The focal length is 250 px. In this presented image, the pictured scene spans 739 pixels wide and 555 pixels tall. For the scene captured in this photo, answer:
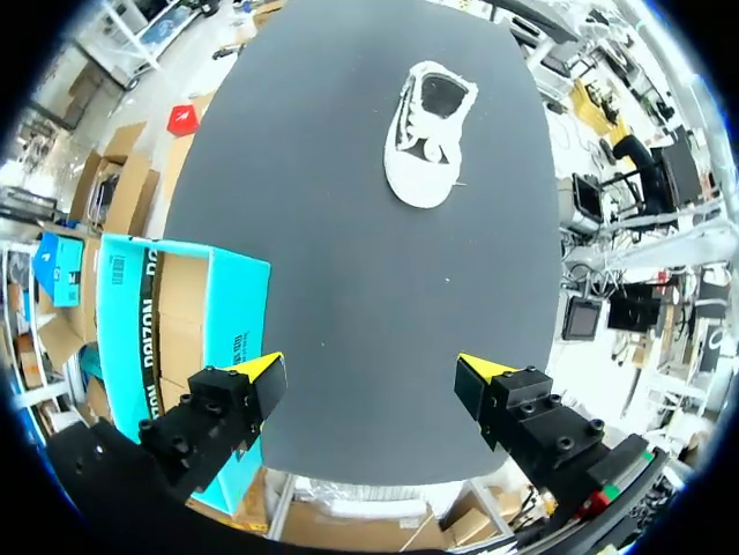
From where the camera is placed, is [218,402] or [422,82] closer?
[218,402]

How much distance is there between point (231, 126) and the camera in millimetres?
318

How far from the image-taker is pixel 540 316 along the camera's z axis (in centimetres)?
33.5

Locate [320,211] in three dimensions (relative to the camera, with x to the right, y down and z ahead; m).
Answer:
(-0.070, -0.082, 0.320)

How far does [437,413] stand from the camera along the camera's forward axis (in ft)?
1.050

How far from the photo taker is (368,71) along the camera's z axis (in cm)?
33.3

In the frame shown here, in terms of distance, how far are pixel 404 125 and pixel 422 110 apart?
34 millimetres

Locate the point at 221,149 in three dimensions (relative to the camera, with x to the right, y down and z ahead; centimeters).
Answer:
(-25.3, -20.5, 31.6)

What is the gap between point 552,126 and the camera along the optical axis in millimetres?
1204

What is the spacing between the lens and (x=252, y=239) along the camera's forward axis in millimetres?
314

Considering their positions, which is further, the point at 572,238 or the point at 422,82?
the point at 572,238

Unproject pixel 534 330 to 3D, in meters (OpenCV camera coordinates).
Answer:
(0.269, 0.097, 0.333)

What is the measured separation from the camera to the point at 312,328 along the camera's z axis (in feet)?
1.031

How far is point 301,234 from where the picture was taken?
31.8cm

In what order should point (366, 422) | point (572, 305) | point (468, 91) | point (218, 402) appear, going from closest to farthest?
point (218, 402) < point (468, 91) < point (366, 422) < point (572, 305)

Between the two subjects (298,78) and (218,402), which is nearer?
(218,402)

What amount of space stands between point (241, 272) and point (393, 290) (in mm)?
189

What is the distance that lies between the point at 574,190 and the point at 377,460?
4.175 ft

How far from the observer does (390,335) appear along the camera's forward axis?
320 mm

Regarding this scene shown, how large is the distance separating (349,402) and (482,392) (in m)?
0.283

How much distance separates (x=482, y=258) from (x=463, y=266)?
33 mm

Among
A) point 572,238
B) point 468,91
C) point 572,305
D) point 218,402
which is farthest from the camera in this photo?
point 572,238

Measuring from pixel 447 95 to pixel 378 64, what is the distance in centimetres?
20.3
